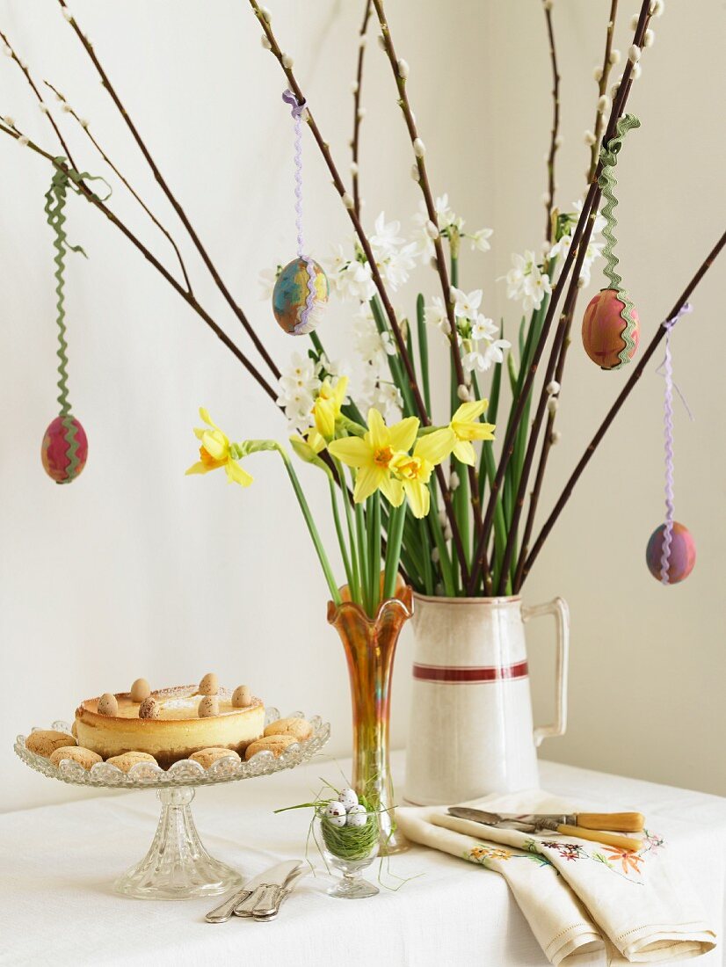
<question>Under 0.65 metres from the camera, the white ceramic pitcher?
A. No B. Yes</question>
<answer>A</answer>
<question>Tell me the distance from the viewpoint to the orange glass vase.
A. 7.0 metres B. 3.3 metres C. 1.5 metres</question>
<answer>C</answer>
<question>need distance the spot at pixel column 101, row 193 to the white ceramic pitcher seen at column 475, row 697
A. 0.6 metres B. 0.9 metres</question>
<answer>A</answer>
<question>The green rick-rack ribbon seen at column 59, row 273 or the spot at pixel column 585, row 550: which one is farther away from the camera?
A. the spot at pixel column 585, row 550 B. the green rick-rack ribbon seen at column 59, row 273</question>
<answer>A</answer>
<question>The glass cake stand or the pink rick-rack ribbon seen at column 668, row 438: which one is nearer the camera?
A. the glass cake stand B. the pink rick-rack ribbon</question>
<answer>A</answer>
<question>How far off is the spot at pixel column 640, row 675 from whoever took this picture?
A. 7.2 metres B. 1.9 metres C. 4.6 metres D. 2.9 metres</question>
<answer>B</answer>
